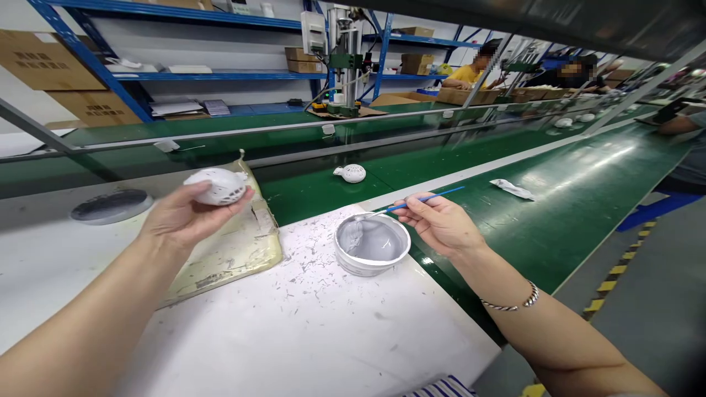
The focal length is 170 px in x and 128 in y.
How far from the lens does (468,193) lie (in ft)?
1.483

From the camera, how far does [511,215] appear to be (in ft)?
1.315

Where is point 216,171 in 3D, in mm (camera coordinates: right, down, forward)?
(-165, -45, 218)

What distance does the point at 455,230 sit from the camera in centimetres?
19.2

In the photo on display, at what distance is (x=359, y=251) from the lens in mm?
230

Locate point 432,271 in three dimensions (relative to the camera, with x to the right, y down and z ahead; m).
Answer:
(0.138, 0.157, 0.282)

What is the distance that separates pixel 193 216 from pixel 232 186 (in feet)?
0.215

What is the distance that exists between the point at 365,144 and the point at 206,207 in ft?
1.804

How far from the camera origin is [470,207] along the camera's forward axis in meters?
0.409

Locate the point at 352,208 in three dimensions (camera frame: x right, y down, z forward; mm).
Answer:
(10, 29, 377)

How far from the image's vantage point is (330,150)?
58.8 centimetres

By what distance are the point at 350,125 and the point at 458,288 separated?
106.8cm

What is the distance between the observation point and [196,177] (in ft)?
0.676

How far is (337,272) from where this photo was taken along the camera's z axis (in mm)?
271

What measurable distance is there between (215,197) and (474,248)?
1.026 feet

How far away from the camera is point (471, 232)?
7.52 inches
